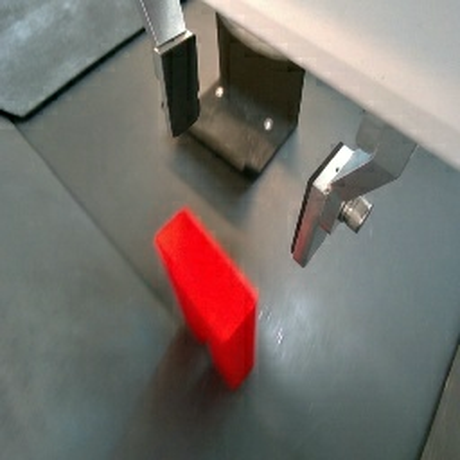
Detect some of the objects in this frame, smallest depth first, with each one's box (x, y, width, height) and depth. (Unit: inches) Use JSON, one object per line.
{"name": "red block", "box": [155, 208, 102, 180], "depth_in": 5.7}
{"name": "black metal bracket", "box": [190, 14, 115, 160], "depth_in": 13.6}

